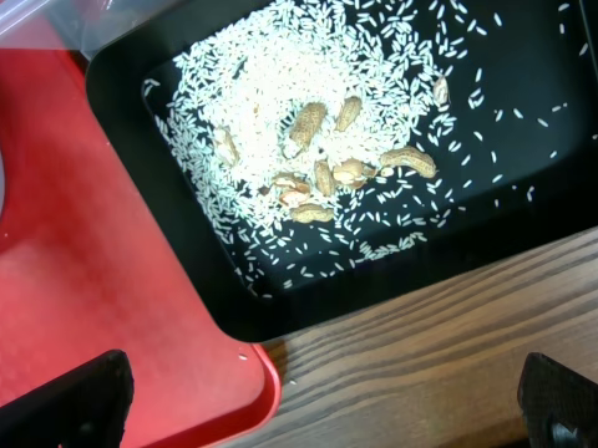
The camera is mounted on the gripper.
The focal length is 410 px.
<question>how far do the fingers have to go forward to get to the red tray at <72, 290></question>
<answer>around 6.9 inches</answer>
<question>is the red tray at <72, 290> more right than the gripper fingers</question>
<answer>no</answer>
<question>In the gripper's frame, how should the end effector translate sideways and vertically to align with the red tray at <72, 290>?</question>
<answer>7.4 inches left, 3.8 inches down</answer>
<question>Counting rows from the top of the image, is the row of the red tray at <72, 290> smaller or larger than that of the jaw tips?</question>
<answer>smaller</answer>
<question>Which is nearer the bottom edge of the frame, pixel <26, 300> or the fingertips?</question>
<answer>the fingertips</answer>
